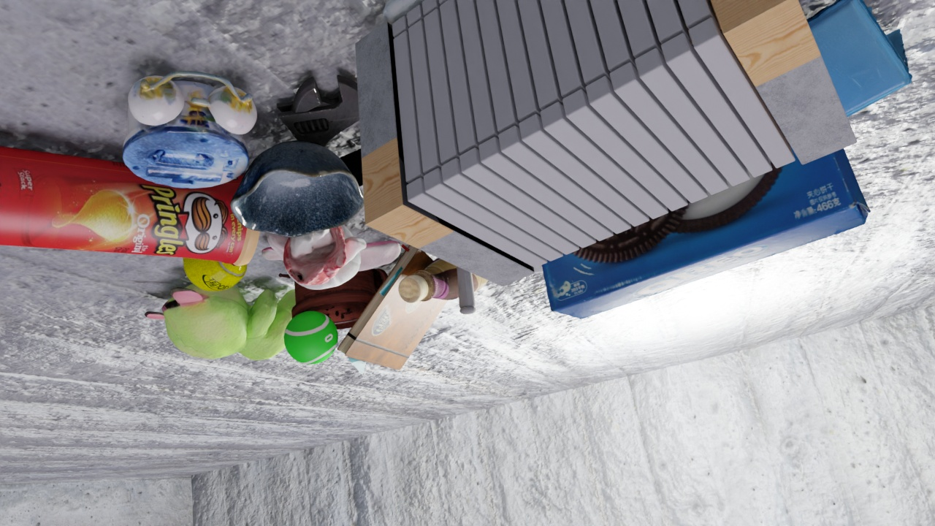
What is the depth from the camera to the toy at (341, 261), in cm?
71.1
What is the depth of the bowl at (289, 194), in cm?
56.9
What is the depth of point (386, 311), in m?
0.916
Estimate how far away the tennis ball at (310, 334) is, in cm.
82.3
